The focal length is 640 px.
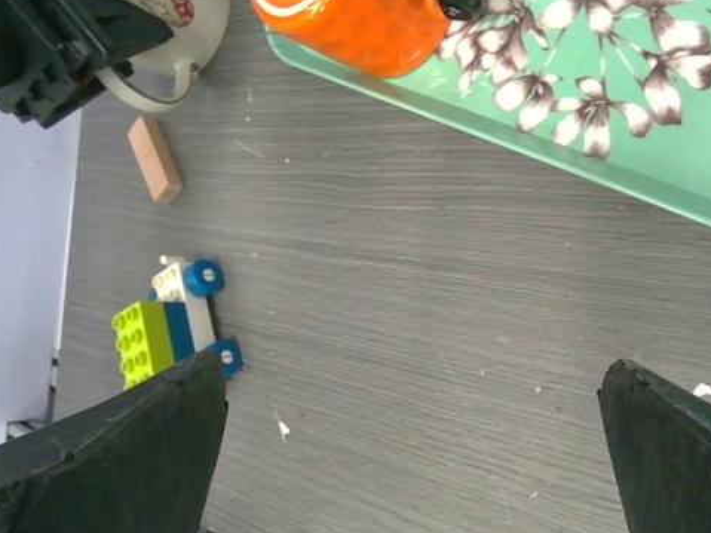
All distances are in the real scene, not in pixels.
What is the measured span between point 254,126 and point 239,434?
228 mm

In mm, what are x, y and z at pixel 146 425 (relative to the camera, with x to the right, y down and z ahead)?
(-35, 27, 110)

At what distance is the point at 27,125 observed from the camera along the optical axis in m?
0.69

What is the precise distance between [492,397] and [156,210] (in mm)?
345

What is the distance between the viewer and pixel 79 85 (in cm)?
39.7

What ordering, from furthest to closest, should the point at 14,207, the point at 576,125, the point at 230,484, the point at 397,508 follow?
the point at 14,207
the point at 230,484
the point at 397,508
the point at 576,125

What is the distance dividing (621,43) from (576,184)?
71 millimetres

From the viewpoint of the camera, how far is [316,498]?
43.1 cm

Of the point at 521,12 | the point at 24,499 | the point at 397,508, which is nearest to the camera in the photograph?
the point at 24,499

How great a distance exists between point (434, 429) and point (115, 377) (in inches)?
13.55

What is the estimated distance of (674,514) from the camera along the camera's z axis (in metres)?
0.10

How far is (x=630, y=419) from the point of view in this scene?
0.12 metres

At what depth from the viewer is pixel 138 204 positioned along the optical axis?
1.911 ft

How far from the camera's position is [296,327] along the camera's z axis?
0.45 meters

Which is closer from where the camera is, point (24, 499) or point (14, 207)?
point (24, 499)

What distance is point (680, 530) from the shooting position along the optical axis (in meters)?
0.10

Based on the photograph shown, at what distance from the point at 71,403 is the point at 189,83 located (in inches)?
13.36

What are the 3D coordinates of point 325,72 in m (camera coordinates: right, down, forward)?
(-0.018, -0.124, 0.421)

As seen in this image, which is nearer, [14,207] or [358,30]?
[358,30]

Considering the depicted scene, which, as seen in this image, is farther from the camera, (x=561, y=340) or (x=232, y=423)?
(x=232, y=423)

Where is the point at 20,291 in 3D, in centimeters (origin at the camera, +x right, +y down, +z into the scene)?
(-35.2, 2.8, 71.5)

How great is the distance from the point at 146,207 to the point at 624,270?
0.41 meters

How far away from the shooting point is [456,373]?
365 millimetres
